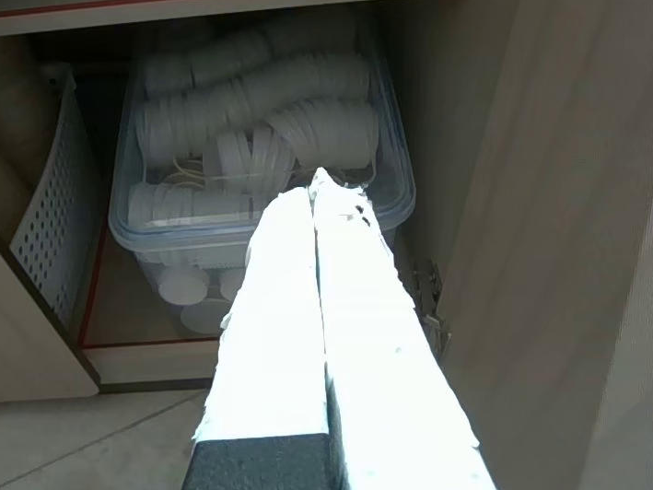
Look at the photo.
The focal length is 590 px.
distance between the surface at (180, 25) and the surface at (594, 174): 598 mm
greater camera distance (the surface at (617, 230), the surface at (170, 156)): the surface at (170, 156)
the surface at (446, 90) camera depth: 525 mm
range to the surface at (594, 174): 312 mm
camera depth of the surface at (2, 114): 636 mm
